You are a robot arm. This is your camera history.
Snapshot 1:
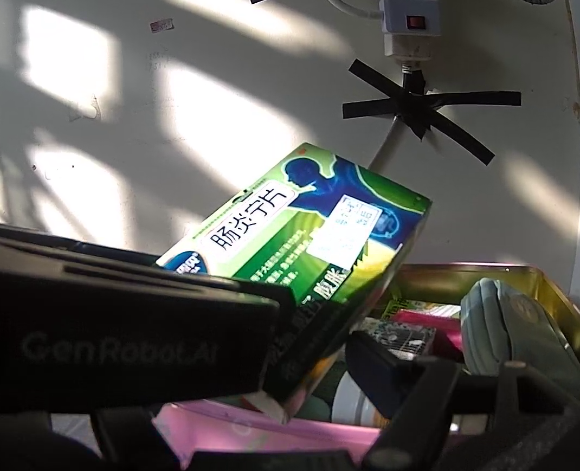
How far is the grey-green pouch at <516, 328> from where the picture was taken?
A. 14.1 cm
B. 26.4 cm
B. 26.4 cm

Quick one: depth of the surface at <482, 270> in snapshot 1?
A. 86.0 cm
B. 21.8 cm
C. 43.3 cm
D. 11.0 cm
C. 43.3 cm

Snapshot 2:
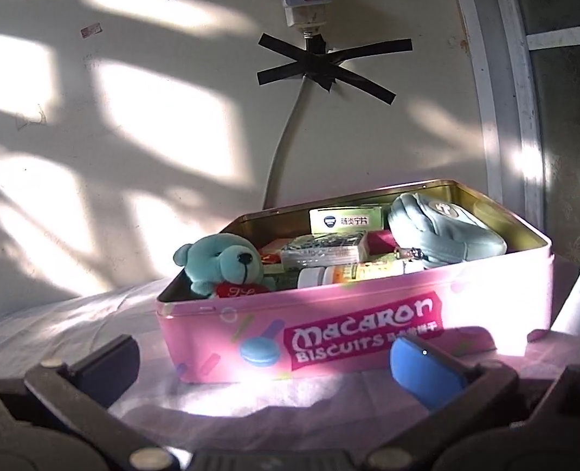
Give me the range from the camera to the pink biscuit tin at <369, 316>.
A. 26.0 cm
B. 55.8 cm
A. 26.0 cm

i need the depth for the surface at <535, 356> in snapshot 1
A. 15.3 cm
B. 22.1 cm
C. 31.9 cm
B. 22.1 cm

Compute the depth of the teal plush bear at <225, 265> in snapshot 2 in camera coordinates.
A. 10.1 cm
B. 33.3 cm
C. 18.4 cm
B. 33.3 cm

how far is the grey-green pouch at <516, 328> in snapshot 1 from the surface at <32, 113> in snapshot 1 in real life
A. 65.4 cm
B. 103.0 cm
A. 65.4 cm

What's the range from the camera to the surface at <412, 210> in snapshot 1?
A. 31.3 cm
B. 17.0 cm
B. 17.0 cm

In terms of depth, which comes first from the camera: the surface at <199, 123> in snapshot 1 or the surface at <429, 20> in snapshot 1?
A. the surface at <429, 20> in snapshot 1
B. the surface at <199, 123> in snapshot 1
A. the surface at <429, 20> in snapshot 1

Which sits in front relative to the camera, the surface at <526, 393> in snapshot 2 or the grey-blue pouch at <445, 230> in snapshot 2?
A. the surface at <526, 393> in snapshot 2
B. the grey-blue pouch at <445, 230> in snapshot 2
A. the surface at <526, 393> in snapshot 2

